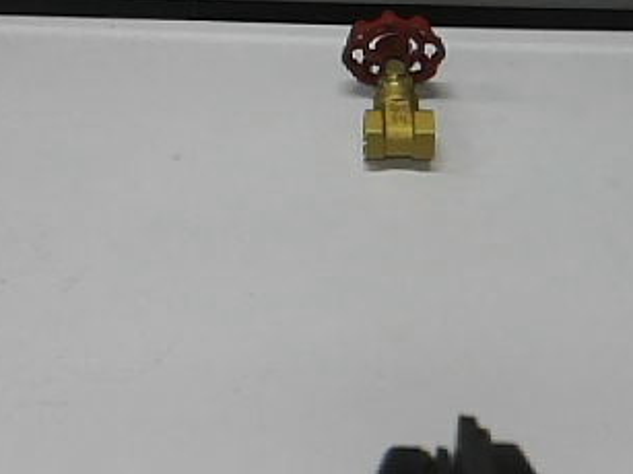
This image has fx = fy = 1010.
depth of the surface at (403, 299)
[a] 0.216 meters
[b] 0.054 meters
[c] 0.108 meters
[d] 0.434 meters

[d]

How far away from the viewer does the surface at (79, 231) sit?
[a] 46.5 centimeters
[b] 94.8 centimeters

[a]

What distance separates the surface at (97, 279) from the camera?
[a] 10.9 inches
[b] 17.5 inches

[b]

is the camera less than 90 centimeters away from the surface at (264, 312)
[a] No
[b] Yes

[b]

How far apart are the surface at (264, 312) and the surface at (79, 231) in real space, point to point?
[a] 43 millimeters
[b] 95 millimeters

[b]

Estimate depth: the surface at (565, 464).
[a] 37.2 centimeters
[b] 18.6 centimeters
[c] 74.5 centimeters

[a]

